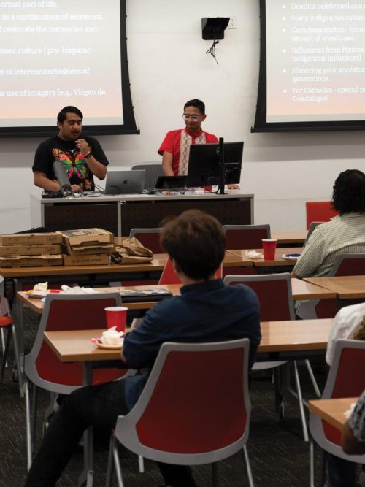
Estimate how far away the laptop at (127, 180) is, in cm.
794.1
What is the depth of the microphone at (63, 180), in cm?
777.3
